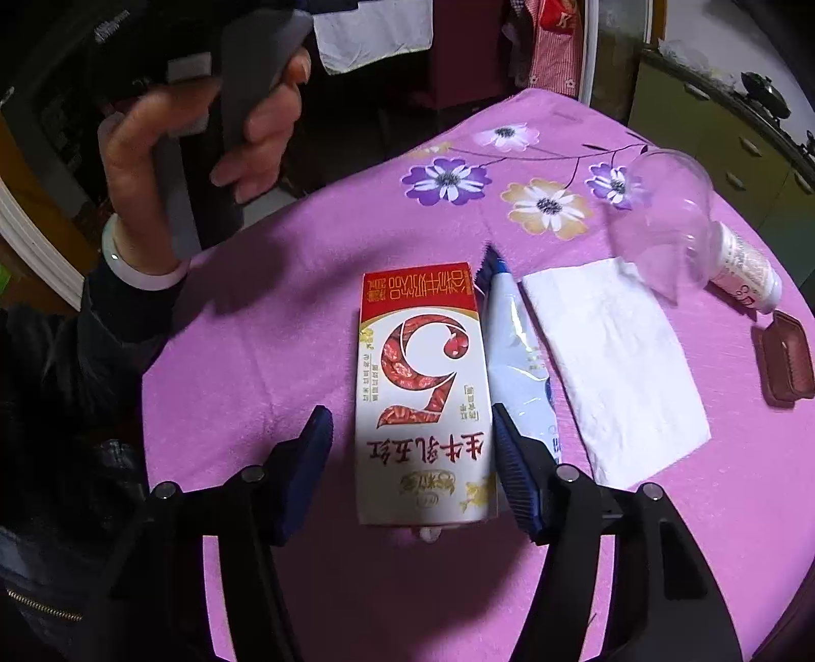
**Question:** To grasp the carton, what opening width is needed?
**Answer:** 51 millimeters.

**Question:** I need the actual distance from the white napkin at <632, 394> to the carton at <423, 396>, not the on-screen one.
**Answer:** 115 millimeters.

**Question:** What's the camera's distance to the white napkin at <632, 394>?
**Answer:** 133 millimeters.

